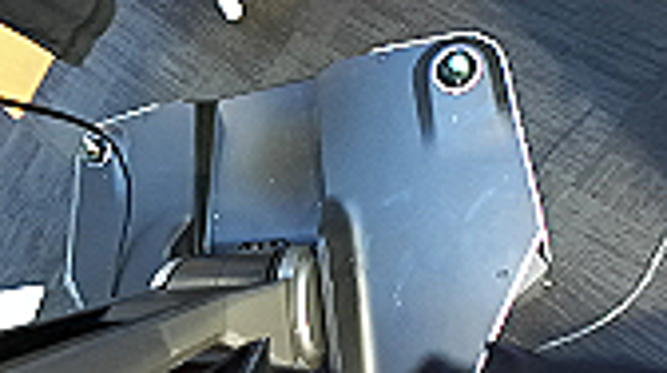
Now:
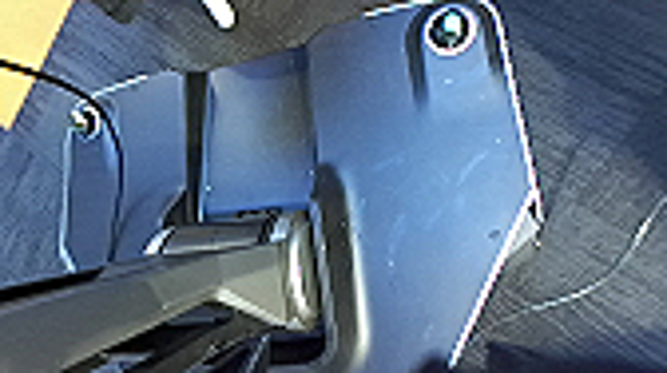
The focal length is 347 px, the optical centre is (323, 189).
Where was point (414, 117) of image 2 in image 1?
[422, 153]
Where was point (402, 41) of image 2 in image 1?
[410, 79]
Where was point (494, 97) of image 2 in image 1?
[501, 135]
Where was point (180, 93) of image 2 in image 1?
[190, 122]
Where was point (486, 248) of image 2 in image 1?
[494, 288]
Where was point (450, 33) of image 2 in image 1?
[457, 73]
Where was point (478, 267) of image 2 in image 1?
[486, 309]
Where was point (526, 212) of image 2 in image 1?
[534, 253]
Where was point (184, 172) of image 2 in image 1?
[192, 201]
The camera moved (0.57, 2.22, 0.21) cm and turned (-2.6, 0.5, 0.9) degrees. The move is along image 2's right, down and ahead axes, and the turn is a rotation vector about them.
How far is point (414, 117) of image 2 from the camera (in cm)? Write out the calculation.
Match in image 1: (422, 153)
Lens distortion: small
Corrected for the turn = (422, 153) rotated by (2.6, -0.5, -0.9) degrees = (419, 136)
Parallax in y = 136 - 117 = 19 px
Pixels from centre = 136 - 189 = -53 px
Depth = (focal length * move down - pixels from centre * move ahead) / parallax = (347 * 2.22 - (-53) * 0.21) / 19 = (770.34 - (-11.13)) / 19 = 781.47 / 19 = 41.1 cm
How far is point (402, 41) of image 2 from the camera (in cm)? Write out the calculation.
Match in image 1: (410, 79)
Lens distortion: small
Corrected for the turn = (410, 79) rotated by (2.6, -0.5, -0.9) degrees = (406, 60)
Parallax in y = 60 - 41 = 19 px
Pixels from centre = 60 - 189 = -129 px
Depth = (focal length * move down - pixels from centre * move ahead) / parallax = (347 * 2.22 - (-129) * 0.21) / 19 = (770.34 - (-27.09)) / 19 = 797.43 / 19 = 42.0 cm
